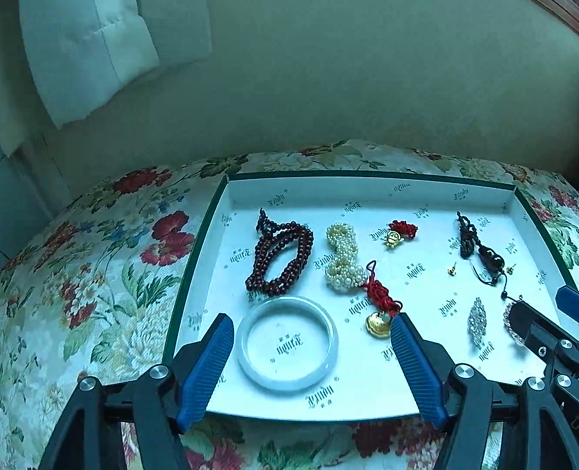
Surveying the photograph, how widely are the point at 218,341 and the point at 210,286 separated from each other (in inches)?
4.72

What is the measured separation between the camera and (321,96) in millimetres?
381

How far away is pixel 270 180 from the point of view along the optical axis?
26.0 cm

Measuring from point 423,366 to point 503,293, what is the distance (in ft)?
0.558

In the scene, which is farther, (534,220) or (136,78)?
(136,78)

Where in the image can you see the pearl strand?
[345,256]

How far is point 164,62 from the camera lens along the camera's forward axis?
243mm

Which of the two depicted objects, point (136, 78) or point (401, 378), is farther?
point (136, 78)

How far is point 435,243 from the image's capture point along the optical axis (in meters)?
0.222

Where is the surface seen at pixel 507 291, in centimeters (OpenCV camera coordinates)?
(19.3, 4.8, 17.7)

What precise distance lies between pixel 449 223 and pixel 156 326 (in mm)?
287

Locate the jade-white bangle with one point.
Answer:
(288,344)

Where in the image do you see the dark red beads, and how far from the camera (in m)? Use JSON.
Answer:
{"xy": [281, 252], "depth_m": 0.230}

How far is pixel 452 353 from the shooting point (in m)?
0.152

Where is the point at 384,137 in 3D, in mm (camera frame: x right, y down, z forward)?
(162, -173, 429)

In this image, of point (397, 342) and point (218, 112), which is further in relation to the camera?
point (218, 112)

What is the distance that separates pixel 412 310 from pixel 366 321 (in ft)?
0.126

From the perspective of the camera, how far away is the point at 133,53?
0.194 meters

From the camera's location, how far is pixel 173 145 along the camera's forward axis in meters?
0.421

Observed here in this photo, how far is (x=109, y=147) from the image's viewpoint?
1.368 feet
